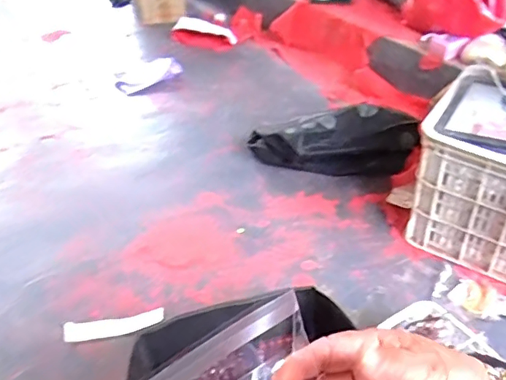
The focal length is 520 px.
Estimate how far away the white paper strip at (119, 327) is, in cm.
98.5
